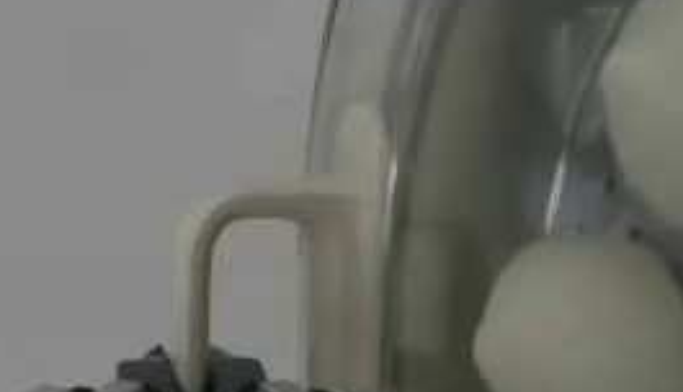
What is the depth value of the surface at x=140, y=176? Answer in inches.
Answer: 19.3 in.
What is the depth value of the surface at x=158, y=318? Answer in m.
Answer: 0.497 m.
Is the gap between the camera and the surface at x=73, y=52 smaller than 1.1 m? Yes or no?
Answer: Yes.
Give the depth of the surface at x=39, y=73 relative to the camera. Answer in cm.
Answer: 47.0 cm.
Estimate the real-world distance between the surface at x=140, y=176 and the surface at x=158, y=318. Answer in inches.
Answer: 3.3 in.
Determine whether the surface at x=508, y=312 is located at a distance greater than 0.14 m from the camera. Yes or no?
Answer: Yes.
